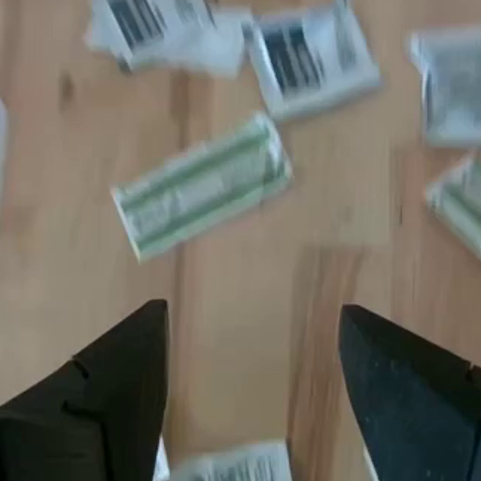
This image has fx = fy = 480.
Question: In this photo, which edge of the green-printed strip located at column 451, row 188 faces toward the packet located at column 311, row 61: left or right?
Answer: left

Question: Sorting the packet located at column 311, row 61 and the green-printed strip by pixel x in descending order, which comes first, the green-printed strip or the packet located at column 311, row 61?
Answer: the green-printed strip

